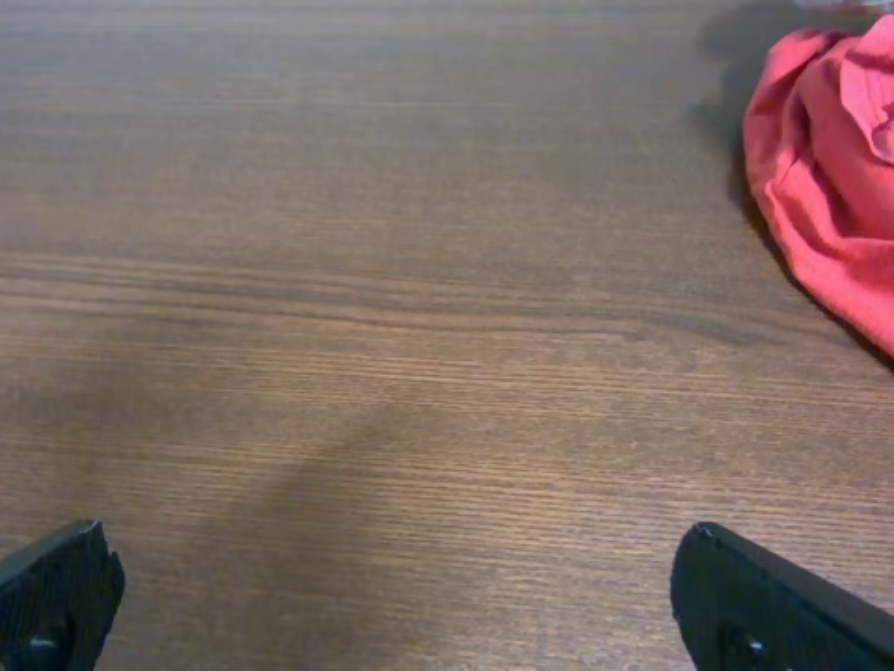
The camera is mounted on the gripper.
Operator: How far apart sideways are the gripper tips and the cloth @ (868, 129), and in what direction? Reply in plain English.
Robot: The sideways correction needed to align the end effector with the cloth @ (868, 129) is 20.8 cm right.
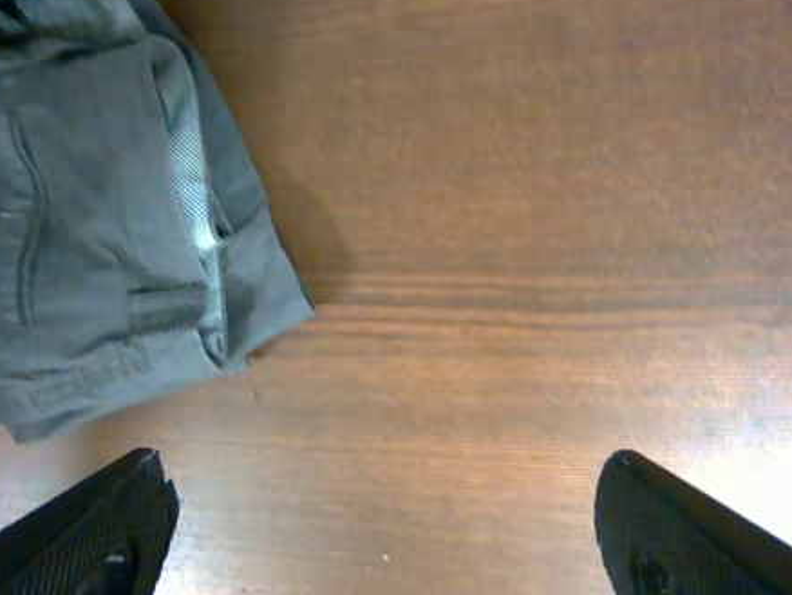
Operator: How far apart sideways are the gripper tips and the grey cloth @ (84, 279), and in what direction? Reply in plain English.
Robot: The sideways correction needed to align the end effector with the grey cloth @ (84, 279) is 17.7 cm left.
